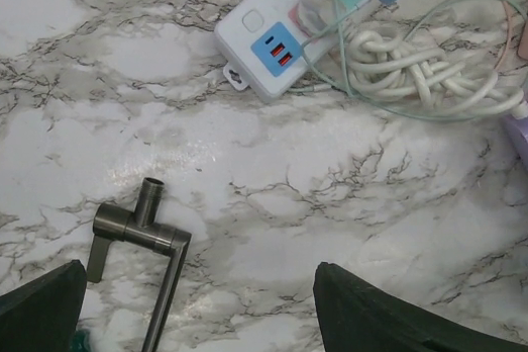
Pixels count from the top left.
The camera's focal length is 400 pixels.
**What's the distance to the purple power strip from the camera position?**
32.4 cm

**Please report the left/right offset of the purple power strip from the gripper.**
right: 25.7 cm

